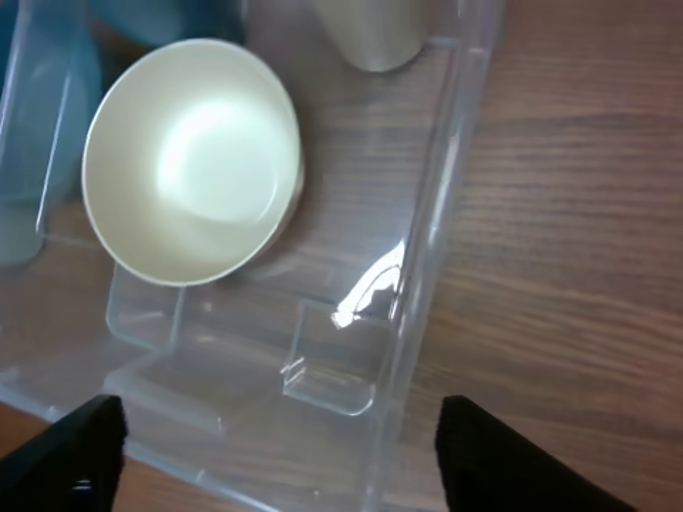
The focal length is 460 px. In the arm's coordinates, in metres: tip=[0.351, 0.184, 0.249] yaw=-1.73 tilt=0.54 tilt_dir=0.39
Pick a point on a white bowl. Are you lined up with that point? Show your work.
White bowl: pixel (194, 161)
Where the gripper would land: (378, 310)
Gap right in the picture ≈ -0.152 m
Gap up in the picture ≈ 0.119 m
Picture right, in the arm's axes = (cos(yaw), sin(yaw)) = (cos(-1.73), sin(-1.73)) = (-0.159, -0.987)
Picture up, in the arm's axes = (-sin(yaw), cos(yaw)) = (0.987, -0.159)
Move = gap right × picture right + gap up × picture up = -0.152 × (-0.159, -0.987) + 0.119 × (0.987, -0.159) = (0.142, 0.131) m
Goal = tip + move = (0.351, 0.184) + (0.142, 0.131) = (0.493, 0.315) m
Distance to move = √(0.142² + 0.131²) = 0.193 m
Lined up (within 0.02 m)? 0.193 ≥ 0.02, so no
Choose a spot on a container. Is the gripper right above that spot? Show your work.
Container: pixel (256, 363)
Where the gripper would land: (378, 310)
Gap right in the picture ≈ -0.095 m
Gap up in the picture ≈ -0.046 m
Picture right, in the arm's axes = (cos(yaw), sin(yaw)) = (cos(-1.73), sin(-1.73)) = (-0.159, -0.987)
Picture up, in the arm's axes = (-sin(yaw), cos(yaw)) = (0.987, -0.159)
Move = gap right × picture right + gap up × picture up = -0.095 × (-0.159, -0.987) + (-0.046) × (0.987, -0.159) = (-0.030, 0.101) m
Goal = tip + move = (0.351, 0.184) + (-0.030, 0.101) = (0.321, 0.285) m
Distance to move = √((-0.030)² + 0.101²) = 0.105 m
Lined up (within 0.02 m)? 0.105 ≥ 0.02, so no
